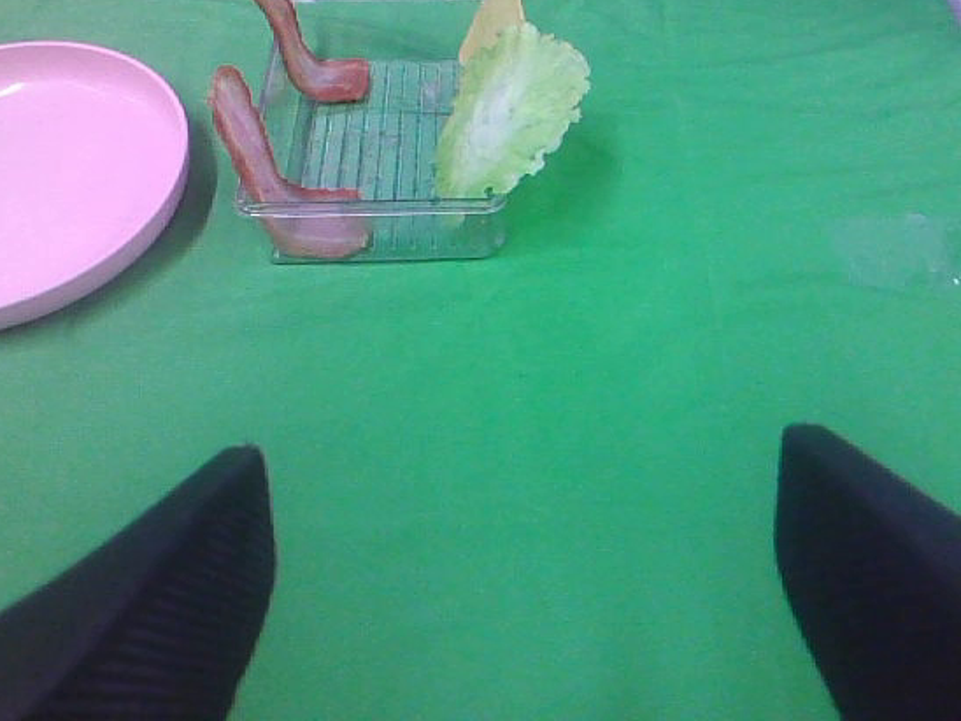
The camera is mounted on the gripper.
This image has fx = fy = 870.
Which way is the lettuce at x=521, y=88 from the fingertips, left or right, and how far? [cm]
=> right 1.3
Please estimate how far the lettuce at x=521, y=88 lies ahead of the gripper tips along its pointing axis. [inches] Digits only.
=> 13.9
